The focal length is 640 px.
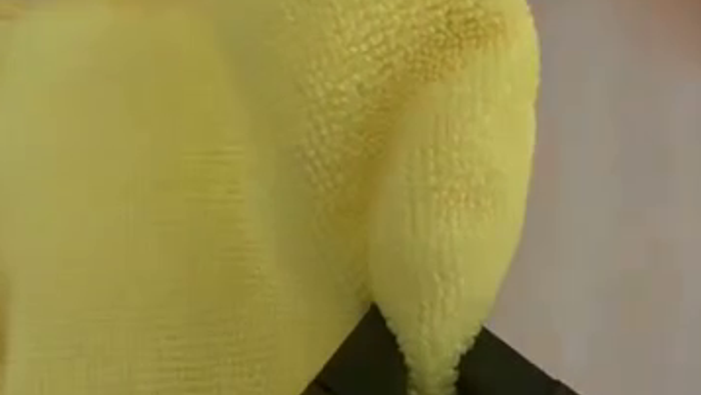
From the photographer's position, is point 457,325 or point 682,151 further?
point 682,151

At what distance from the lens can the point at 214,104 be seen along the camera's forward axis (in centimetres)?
13.9

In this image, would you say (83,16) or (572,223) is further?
(572,223)

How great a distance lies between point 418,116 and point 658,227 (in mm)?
102

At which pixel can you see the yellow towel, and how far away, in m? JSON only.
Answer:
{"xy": [433, 286], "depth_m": 0.088}

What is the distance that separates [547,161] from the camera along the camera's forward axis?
0.17m

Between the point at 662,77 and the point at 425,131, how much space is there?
0.379 ft

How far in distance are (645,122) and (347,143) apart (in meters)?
0.11

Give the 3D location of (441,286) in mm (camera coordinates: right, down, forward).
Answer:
(13, 12, 88)

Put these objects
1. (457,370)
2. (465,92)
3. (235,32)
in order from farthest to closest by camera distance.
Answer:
(235,32) > (465,92) > (457,370)

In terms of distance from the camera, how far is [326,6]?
11.2cm

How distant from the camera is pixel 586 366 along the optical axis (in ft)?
0.52

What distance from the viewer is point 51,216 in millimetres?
137

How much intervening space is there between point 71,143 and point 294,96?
2.21 inches

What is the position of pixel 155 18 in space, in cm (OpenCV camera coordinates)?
(-4.4, -4.0, 14.5)

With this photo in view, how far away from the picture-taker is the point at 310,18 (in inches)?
4.44

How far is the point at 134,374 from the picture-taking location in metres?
0.13

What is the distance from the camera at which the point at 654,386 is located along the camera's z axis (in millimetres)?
162
